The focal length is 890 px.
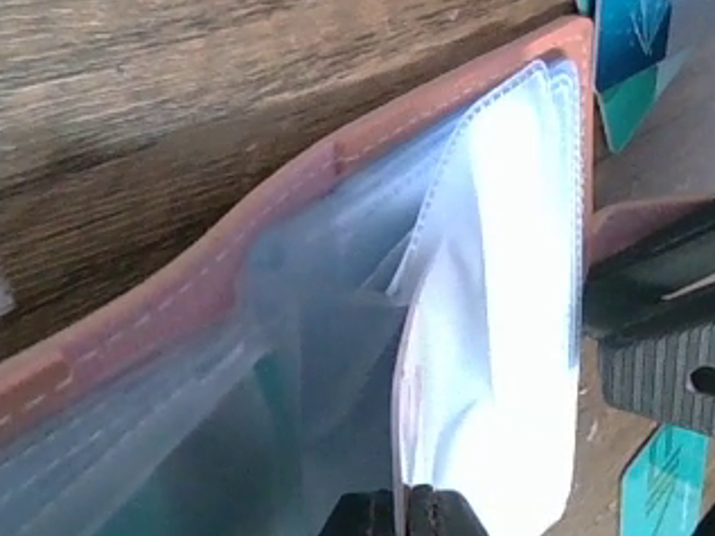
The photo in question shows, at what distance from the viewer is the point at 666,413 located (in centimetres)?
15.6

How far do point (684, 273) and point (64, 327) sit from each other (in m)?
0.12

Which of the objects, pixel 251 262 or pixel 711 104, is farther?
pixel 711 104

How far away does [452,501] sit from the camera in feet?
0.28

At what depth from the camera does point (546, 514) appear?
173mm

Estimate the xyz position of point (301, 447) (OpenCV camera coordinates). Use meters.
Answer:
(-0.007, 0.023, 0.116)

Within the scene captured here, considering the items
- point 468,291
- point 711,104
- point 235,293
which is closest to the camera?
point 235,293

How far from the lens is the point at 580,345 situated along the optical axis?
167mm

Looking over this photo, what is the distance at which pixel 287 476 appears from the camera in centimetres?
11.6

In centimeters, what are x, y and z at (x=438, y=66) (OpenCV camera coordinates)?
(1.1, -2.7, 11.8)

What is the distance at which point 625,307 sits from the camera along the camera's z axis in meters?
0.17

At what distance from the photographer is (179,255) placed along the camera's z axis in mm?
97

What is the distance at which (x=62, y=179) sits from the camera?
0.08 metres

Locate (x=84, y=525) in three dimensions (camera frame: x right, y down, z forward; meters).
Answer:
(-0.028, 0.027, 0.095)

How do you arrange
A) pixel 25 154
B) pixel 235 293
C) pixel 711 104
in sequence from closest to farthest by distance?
1. pixel 25 154
2. pixel 235 293
3. pixel 711 104

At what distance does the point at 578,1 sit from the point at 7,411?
102 millimetres

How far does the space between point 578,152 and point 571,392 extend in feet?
0.16

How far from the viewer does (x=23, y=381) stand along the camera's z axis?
8.5cm

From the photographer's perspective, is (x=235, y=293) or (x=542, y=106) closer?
(x=235, y=293)

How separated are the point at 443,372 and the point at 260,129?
53mm

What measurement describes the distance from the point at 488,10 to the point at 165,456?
73 millimetres

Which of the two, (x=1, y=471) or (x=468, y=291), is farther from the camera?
(x=468, y=291)

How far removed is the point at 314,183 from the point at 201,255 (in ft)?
0.06
